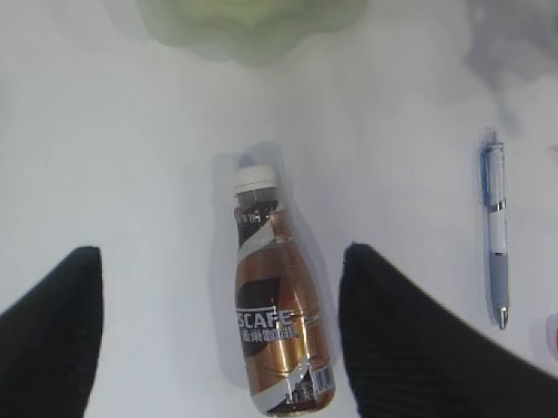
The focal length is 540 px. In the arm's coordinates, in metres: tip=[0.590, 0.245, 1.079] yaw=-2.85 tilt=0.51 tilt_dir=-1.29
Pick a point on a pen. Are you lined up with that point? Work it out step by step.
Pen: pixel (493, 155)
Where the gripper would land: (211, 238)
Error right in the picture ≈ 0.213 m
Error up in the picture ≈ 0.067 m
Picture right, in the arm's axes = (cos(yaw), sin(yaw)) = (cos(-2.85), sin(-2.85)) = (-0.958, -0.287)
Picture up, in the arm's axes = (-sin(yaw), cos(yaw)) = (0.287, -0.958)
Move = error right × picture right + error up × picture up = 0.213 × (-0.958, -0.287) + 0.067 × (0.287, -0.958) = (-0.185, -0.125) m
Goal = tip + move = (0.590, 0.245) + (-0.185, -0.125) = (0.405, 0.120) m
Length of the move = √((-0.185)² + (-0.125)²) = 0.223 m
Lined up (within 0.02 m)? 0.223 ≥ 0.02, so no
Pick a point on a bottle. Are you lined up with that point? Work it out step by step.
Bottle: pixel (281, 325)
Where the gripper would land: (211, 238)
Error right in the picture ≈ 0.046 m
Error up in the picture ≈ -0.053 m
Picture right, in the arm's axes = (cos(yaw), sin(yaw)) = (cos(-2.85), sin(-2.85)) = (-0.958, -0.287)
Picture up, in the arm's axes = (-sin(yaw), cos(yaw)) = (0.287, -0.958)
Move = error right × picture right + error up × picture up = 0.046 × (-0.958, -0.287) + (-0.053) × (0.287, -0.958) = (-0.059, 0.038) m
Goal = tip + move = (0.590, 0.245) + (-0.059, 0.038) = (0.531, 0.283) m
Length of the move = √((-0.059)² + 0.038²) = 0.070 m
Lined up (within 0.02 m)? 0.070 ≥ 0.02, so no
